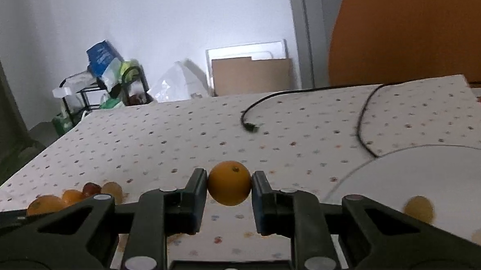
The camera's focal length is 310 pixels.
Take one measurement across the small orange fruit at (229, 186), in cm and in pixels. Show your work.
Physical span ≈ 2.0 cm
Edges: (229, 161), (229, 205)
Apparent span = 205 − 161 = 44 px
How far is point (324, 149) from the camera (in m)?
0.335
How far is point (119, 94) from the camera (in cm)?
190.5
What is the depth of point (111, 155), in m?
0.421
